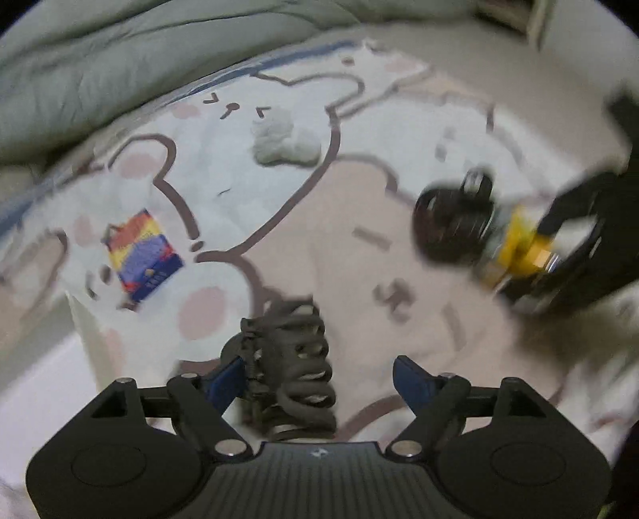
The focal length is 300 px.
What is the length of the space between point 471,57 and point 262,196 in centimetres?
69.1

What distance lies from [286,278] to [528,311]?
0.699 ft

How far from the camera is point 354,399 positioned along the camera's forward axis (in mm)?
191

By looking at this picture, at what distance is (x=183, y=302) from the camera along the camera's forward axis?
0.757 ft

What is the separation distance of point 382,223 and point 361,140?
0.431ft

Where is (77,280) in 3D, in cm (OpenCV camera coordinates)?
(-26.4, -1.3, 24.7)

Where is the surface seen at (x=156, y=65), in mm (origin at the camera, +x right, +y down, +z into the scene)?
(-307, -427, 377)

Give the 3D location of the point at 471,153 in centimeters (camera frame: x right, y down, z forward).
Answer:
(18.9, -17.0, 30.6)

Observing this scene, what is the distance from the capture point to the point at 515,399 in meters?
0.079

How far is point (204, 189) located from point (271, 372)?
0.223m

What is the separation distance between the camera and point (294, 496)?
4.7cm

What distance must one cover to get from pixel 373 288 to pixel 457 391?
0.145 m

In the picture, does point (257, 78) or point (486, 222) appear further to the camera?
point (257, 78)

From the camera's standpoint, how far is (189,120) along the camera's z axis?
1.043 ft

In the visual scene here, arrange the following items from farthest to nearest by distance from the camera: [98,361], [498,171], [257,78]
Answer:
1. [257,78]
2. [498,171]
3. [98,361]

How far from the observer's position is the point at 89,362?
161mm

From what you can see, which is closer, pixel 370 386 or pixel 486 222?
pixel 370 386

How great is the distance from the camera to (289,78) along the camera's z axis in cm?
37.1

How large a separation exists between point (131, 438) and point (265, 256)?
0.657 feet

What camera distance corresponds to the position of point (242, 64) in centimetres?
44.9

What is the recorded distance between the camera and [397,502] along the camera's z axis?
0.044 meters

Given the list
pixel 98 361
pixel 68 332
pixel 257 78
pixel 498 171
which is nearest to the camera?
pixel 98 361
